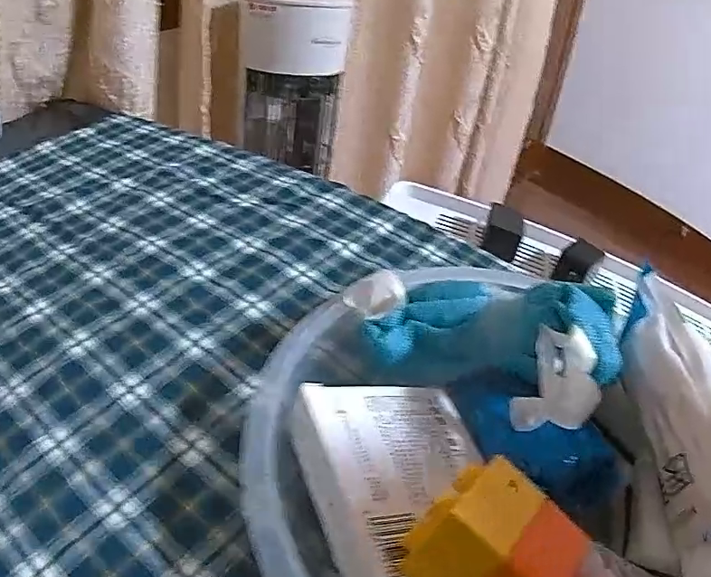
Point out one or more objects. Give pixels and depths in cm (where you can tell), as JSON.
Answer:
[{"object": "white packet", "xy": [695, 454], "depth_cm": 16.6}, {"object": "barcode", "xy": [394, 554], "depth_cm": 14.4}, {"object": "clear round plastic bowl", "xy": [270, 454]}]

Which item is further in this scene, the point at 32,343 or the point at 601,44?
the point at 601,44

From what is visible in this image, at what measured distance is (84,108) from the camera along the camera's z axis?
1.604 ft

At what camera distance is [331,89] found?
61.8cm

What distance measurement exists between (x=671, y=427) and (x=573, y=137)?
248.8 centimetres

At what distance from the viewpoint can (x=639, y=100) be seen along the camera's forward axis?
6.956ft

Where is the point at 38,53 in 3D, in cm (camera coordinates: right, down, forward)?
(-28.5, -24.9, 44.7)

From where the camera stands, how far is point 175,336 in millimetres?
246

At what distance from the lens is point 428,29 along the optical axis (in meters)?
0.823

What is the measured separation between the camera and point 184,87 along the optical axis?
570 millimetres

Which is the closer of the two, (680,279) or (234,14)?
(234,14)

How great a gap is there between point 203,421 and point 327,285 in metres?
0.110

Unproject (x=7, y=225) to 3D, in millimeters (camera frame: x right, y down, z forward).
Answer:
(-218, -53, 311)

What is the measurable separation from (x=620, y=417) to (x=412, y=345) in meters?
0.096

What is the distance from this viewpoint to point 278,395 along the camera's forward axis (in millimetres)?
186

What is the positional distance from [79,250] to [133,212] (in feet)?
0.159

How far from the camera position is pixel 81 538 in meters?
0.161

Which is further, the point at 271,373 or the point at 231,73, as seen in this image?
the point at 231,73
